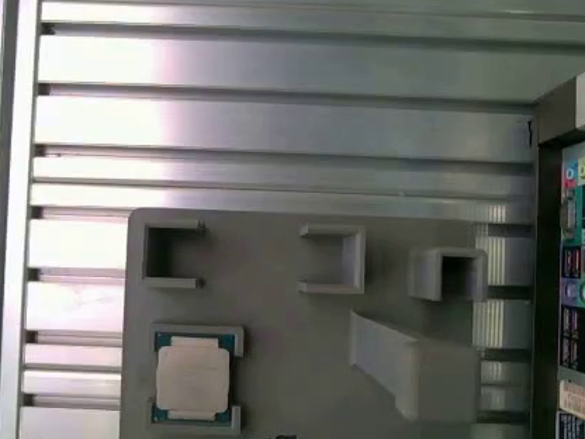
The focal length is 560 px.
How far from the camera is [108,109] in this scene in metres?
0.353

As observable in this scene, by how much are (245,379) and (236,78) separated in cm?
19.1

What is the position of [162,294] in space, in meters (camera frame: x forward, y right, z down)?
(0.341, -0.081, 0.047)

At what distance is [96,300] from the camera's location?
0.344m

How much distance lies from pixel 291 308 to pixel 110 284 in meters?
0.116

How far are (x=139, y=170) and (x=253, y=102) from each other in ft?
0.281

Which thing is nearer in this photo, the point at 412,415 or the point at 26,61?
the point at 412,415

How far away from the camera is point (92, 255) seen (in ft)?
1.133

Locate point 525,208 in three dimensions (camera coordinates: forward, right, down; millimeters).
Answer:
(374, 149, -6)

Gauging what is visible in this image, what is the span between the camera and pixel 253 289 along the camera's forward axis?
1.137 ft

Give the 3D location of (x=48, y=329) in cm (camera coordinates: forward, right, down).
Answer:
(34.0, -15.5, 7.0)

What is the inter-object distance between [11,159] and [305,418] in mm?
249

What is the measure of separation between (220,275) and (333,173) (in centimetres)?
9.8

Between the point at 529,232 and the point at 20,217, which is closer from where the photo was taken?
the point at 20,217

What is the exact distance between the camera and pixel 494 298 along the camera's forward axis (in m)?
0.368

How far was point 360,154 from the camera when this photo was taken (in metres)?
0.367

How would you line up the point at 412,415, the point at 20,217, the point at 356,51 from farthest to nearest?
the point at 356,51 > the point at 20,217 > the point at 412,415

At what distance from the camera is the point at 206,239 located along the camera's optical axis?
1.137 feet

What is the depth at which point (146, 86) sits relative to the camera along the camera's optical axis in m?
0.357

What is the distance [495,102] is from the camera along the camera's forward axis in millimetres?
379

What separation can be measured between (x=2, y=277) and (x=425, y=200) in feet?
0.909

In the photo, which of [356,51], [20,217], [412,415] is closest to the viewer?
[412,415]
